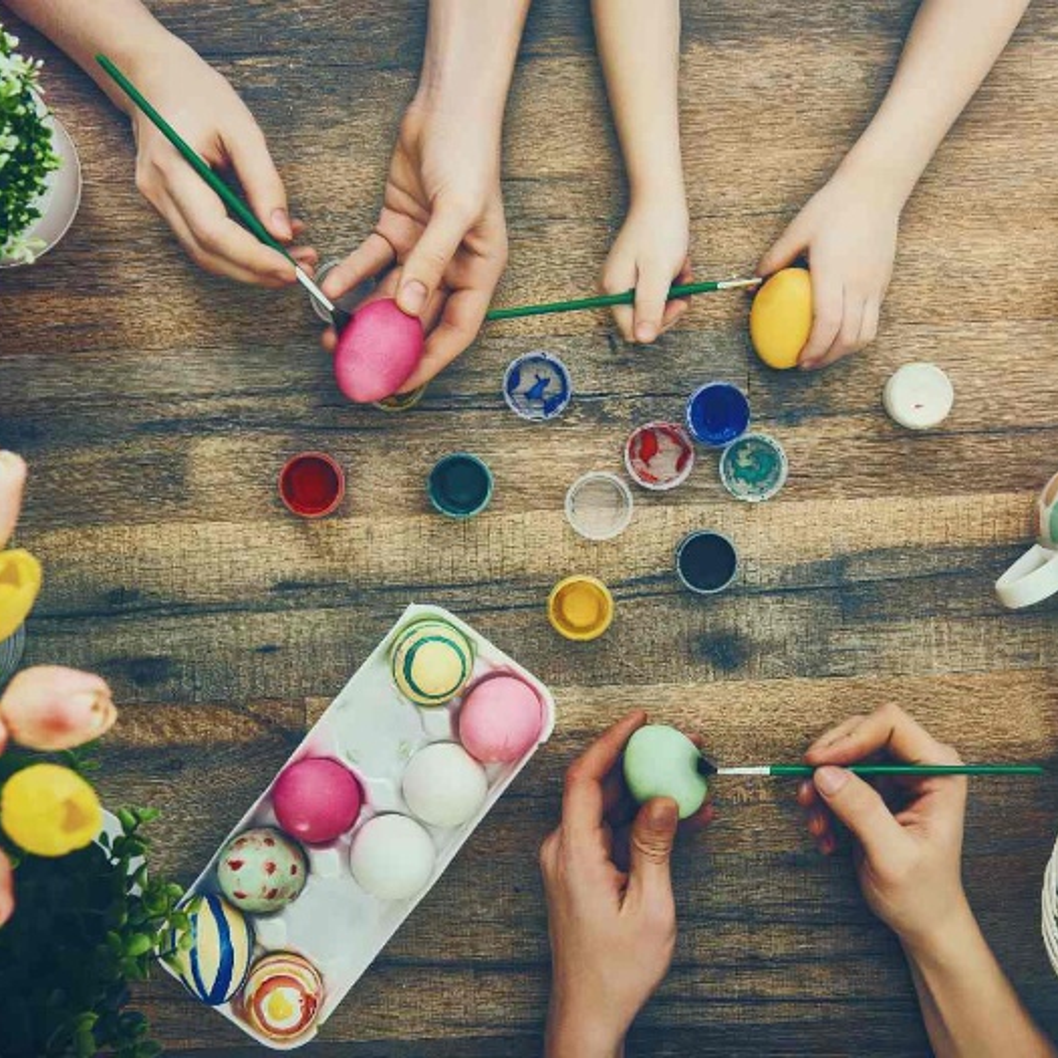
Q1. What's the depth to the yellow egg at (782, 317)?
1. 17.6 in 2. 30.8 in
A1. 2

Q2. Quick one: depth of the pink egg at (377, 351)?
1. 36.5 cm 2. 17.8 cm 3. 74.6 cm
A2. 3

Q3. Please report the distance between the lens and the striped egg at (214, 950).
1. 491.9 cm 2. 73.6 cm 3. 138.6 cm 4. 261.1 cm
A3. 2

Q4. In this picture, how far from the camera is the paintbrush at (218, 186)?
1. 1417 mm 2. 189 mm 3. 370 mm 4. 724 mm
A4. 4

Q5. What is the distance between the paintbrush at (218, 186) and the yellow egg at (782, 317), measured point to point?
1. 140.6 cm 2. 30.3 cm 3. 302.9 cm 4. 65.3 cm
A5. 2

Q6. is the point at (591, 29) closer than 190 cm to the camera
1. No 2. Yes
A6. 2

